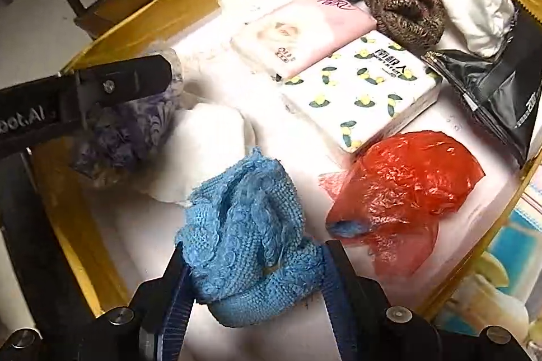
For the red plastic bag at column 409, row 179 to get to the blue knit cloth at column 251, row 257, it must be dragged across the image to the left.
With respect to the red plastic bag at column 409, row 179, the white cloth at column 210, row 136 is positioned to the left in the frame.
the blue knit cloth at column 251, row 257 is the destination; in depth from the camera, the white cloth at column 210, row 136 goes closer
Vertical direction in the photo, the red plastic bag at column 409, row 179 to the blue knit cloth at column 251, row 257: down.
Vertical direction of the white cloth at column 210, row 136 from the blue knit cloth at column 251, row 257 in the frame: up
